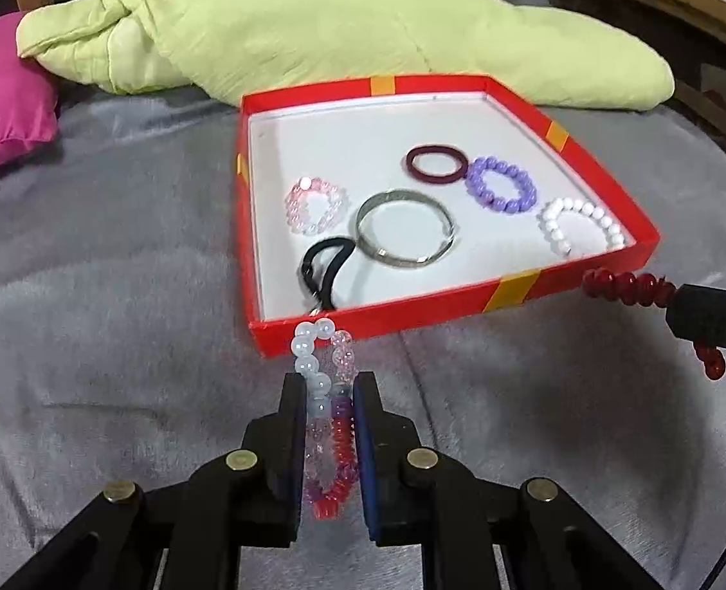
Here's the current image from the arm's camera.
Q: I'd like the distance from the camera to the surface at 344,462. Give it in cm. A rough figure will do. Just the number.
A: 11
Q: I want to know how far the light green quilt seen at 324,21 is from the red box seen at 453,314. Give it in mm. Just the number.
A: 316
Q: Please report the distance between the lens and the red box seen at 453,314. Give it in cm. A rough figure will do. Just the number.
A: 20
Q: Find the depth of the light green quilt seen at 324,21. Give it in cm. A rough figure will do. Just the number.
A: 32
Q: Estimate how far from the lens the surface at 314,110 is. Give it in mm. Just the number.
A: 356
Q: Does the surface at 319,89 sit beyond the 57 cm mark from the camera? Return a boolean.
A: False
